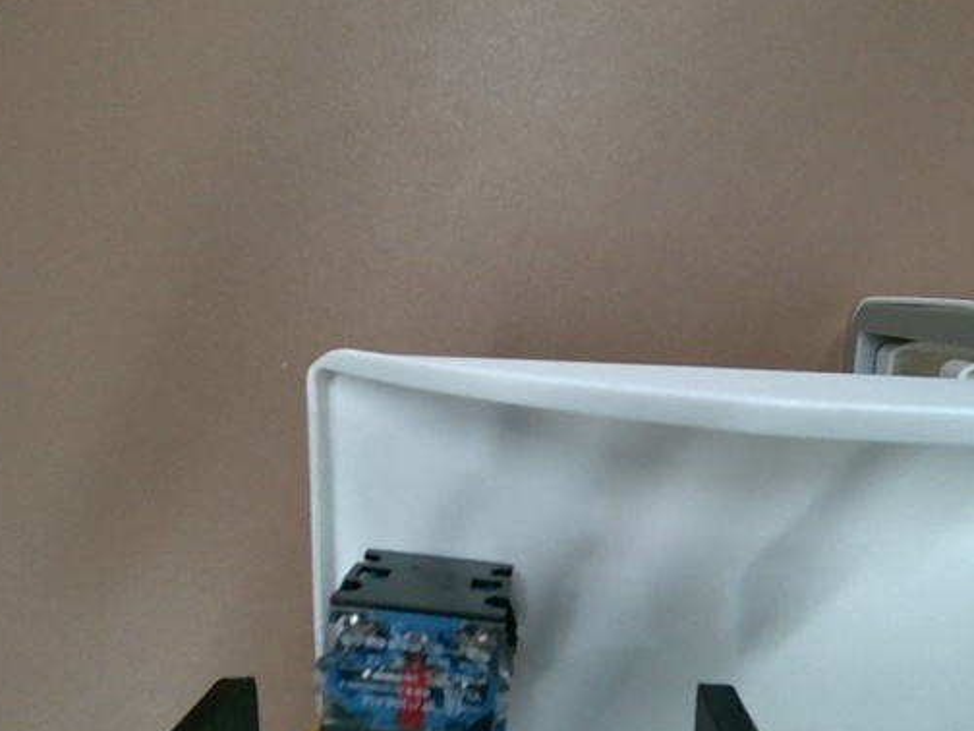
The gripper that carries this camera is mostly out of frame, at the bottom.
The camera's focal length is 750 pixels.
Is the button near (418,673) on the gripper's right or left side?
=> left
